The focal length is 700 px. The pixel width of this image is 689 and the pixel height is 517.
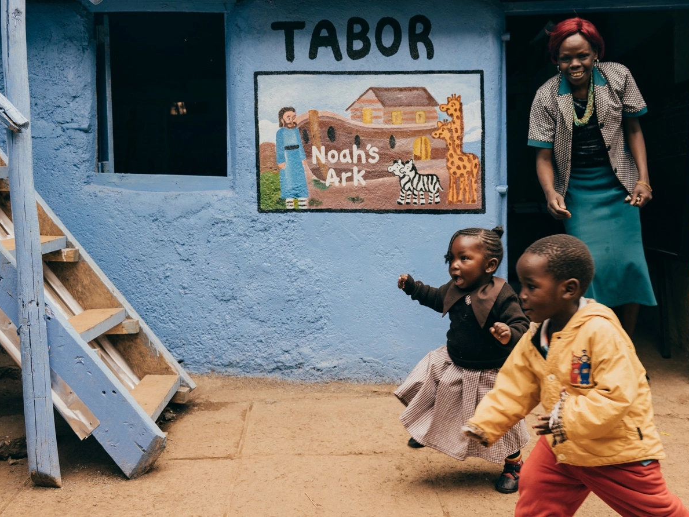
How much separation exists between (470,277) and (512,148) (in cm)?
572

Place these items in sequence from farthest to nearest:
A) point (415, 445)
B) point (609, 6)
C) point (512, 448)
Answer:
1. point (609, 6)
2. point (415, 445)
3. point (512, 448)

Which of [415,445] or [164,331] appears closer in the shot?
[415,445]

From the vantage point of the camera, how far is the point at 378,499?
3.03 metres

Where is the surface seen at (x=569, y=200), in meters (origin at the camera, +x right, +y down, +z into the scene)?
(1.35, -0.35, 4.16)

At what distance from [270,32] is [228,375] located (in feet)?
7.38

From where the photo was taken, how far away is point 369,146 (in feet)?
14.8

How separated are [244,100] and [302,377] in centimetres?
184

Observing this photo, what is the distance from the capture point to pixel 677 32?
17.7 feet

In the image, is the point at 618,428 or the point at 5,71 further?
the point at 5,71

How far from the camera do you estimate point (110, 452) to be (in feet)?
10.6

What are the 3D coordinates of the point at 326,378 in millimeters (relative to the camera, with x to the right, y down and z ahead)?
(-116, 792, 4642)

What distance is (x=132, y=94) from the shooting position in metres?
8.09

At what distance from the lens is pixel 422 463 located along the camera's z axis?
3412 mm

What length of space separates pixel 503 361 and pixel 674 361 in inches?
105

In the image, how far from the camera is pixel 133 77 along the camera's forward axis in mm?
7938

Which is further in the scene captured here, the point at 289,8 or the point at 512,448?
the point at 289,8

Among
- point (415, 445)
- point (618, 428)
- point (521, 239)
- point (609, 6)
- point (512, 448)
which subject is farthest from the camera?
point (521, 239)

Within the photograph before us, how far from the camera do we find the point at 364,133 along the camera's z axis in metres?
4.52

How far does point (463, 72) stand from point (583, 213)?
1.20 meters

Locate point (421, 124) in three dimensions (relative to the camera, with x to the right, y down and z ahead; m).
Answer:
(0.50, -0.86, 4.50)

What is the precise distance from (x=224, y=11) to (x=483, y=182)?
2.00 m

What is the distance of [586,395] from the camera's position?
2.09 meters
